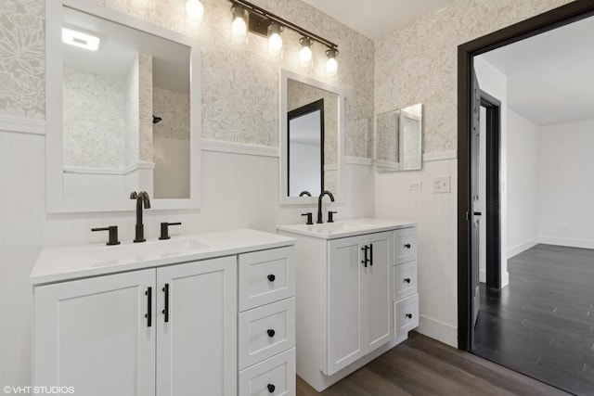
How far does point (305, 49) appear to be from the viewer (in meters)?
2.03

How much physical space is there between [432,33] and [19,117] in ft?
8.75

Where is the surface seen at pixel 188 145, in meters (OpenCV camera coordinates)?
(-0.62, -0.30, 1.58)

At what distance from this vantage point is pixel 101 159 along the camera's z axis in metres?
1.35

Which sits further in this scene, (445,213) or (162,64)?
(445,213)

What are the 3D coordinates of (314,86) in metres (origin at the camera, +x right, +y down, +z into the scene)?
(0.14, -0.88, 2.16)

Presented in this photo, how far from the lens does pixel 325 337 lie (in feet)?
5.11

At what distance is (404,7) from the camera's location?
216 centimetres

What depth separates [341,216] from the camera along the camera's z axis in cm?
237

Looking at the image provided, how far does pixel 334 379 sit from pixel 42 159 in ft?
6.27

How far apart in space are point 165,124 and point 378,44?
213 centimetres

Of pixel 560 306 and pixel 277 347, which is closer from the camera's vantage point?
pixel 277 347

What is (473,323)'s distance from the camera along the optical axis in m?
2.08

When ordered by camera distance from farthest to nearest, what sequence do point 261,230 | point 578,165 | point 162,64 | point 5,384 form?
point 578,165 > point 261,230 > point 162,64 > point 5,384

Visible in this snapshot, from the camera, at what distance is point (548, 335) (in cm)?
215

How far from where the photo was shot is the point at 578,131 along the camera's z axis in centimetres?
531

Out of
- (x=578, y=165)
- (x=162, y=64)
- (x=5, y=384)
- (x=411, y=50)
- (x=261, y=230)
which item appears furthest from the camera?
(x=578, y=165)

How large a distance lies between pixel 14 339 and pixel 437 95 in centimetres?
286

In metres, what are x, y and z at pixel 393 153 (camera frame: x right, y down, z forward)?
(0.87, -0.40, 2.49)

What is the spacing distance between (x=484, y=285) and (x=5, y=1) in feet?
14.7

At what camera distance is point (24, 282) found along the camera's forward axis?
116 centimetres

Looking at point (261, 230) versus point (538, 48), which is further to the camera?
point (538, 48)

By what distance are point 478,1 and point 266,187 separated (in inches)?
78.1
